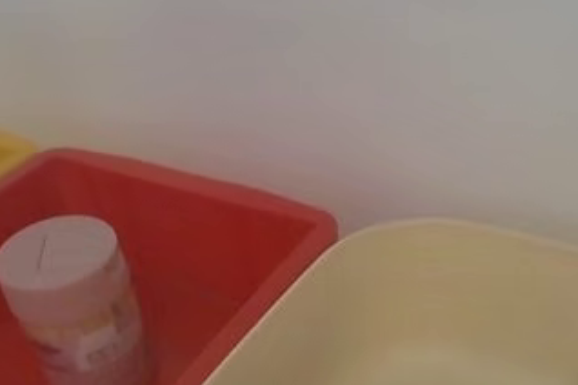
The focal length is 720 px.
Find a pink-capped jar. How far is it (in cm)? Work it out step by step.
Position in the image: (60, 269)
Endpoints: (27, 336), (132, 291)
Apparent size = √((132 − 27)² + (336 − 291)²) = 114 px
Real size ≈ 4.4 cm
Distance from the camera = focal length × real size / apparent size = 720 × 4.4 / 114 = 27.8 cm
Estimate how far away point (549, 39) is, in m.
0.26
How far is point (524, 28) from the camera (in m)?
0.27
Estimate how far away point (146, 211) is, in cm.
35.2
